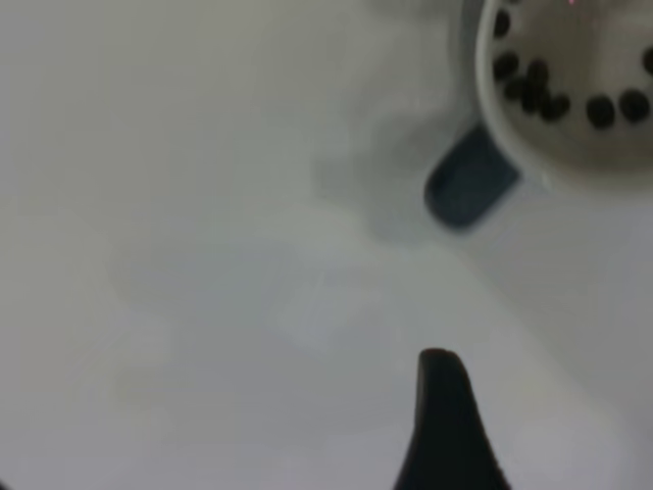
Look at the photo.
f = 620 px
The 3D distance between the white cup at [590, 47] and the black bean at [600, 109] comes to 2.5 centimeters.
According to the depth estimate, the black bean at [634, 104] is 25.4 centimeters from the camera.
